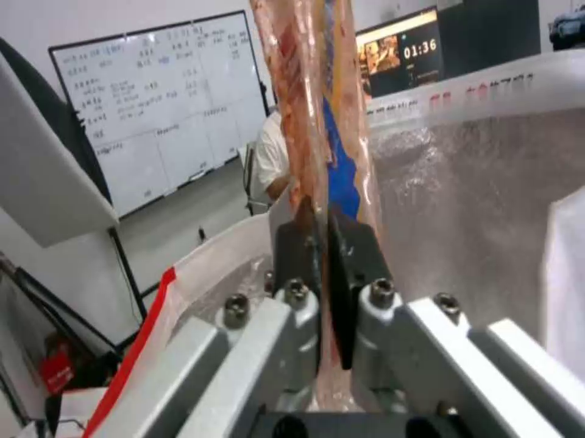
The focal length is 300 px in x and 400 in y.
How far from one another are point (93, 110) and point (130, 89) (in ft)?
0.975

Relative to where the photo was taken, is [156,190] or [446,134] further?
[156,190]

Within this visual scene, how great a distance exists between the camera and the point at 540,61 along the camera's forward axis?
0.224 m

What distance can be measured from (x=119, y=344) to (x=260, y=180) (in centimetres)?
170.2

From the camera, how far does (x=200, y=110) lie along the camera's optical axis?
8.879 ft

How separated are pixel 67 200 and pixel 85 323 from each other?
1344 mm

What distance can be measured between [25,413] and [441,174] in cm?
193.1

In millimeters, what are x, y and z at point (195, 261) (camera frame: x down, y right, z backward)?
(25, -74, -232)

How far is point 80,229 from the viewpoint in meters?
1.417

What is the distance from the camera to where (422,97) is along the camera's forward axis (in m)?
0.314

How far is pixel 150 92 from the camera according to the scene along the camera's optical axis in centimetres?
240.8

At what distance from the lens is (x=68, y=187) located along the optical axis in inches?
48.67

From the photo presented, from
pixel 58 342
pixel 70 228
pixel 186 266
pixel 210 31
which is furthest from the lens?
pixel 210 31

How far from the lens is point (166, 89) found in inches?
97.87

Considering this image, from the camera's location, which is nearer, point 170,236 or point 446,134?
point 446,134

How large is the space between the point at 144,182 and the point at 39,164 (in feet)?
4.133

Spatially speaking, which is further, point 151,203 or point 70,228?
point 151,203

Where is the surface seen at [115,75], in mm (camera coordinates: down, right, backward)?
(-820, -1331, -2233)

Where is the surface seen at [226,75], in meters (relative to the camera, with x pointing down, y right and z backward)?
(-1.038, -0.609, -2.843)

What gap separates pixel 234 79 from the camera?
290.8cm

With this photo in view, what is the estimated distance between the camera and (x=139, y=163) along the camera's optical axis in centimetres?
239.2

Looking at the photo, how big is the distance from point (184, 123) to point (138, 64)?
491mm

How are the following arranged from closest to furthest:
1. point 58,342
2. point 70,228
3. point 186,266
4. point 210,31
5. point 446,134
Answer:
point 186,266 → point 446,134 → point 70,228 → point 58,342 → point 210,31
